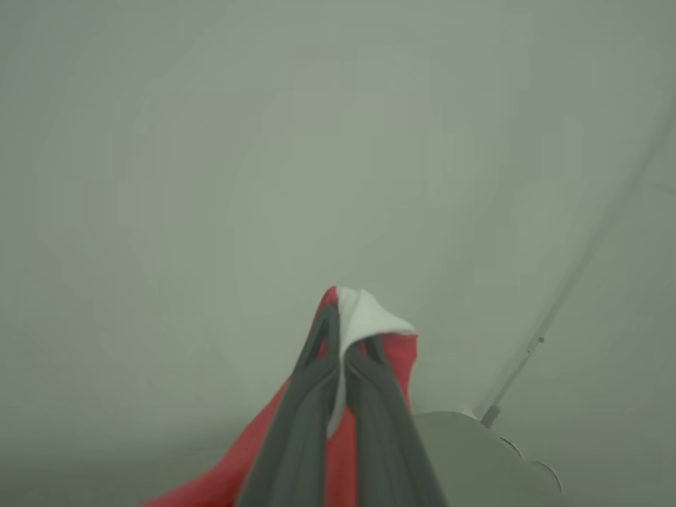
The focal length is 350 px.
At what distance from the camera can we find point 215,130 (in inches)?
13.64

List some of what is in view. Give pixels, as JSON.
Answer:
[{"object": "clothing", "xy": [401, 355]}]

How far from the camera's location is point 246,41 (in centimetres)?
33.2

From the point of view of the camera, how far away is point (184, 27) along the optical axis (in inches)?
12.19

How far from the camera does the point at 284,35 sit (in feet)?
1.129

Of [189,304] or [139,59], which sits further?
[189,304]

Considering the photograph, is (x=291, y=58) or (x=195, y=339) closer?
(x=291, y=58)

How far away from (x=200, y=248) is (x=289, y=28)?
240 mm

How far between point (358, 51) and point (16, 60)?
302 millimetres

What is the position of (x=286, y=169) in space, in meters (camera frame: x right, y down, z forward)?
(-0.059, -0.093, 0.396)

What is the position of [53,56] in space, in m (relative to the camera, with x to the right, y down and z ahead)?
(-0.230, -0.159, 0.281)

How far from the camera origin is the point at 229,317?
444 millimetres

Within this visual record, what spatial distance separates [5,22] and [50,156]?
0.332 ft

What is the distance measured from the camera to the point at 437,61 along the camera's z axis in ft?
1.424

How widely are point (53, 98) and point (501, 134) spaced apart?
54.1cm

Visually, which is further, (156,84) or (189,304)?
(189,304)

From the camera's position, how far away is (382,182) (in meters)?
0.470

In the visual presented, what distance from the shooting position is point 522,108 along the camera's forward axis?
1.727ft
